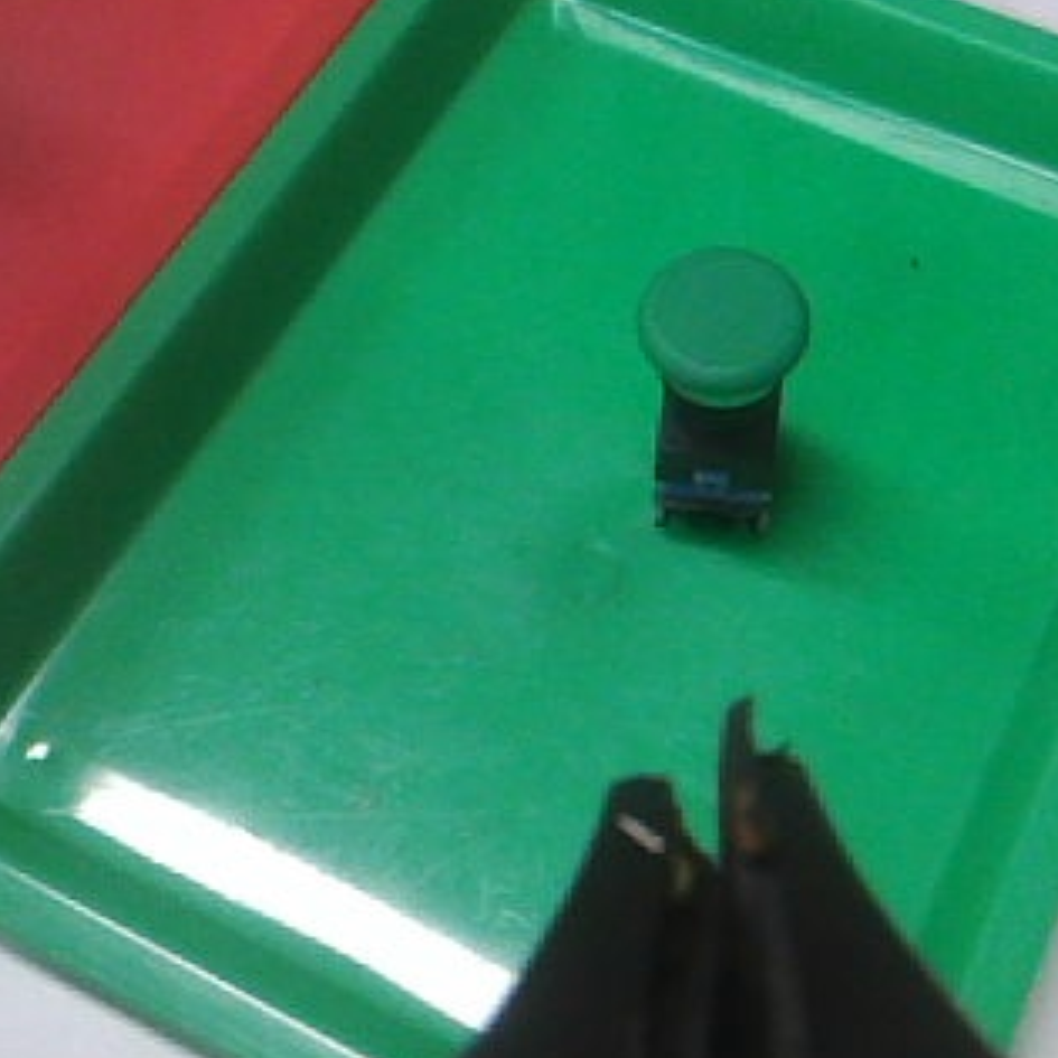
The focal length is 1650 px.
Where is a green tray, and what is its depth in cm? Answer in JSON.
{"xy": [256, 707], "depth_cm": 39.1}
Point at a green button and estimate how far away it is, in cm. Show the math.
Pixel: (727, 317)
Edges: (639, 327), (807, 327)
Span in the image = 807 - 639 = 168 px
True span ~ 3.6 cm
Depth = focal length * true span / span in the image = 1650 * 3.6 / 168 = 35.4 cm
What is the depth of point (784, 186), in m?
0.473
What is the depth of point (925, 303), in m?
0.453
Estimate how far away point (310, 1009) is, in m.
0.344
